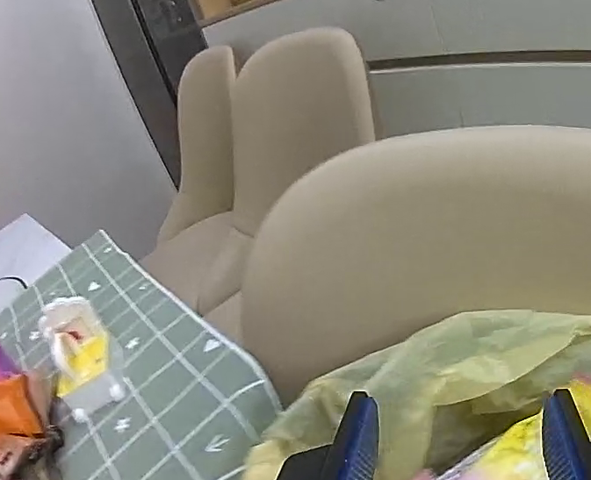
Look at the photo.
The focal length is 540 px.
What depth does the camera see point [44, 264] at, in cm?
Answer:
84.6 cm.
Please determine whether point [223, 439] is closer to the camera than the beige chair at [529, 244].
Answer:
No.
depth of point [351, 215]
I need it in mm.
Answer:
335 mm.
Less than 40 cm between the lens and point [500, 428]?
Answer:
Yes.
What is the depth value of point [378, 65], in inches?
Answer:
41.0 in.
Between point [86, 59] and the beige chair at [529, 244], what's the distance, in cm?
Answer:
225.1 cm.
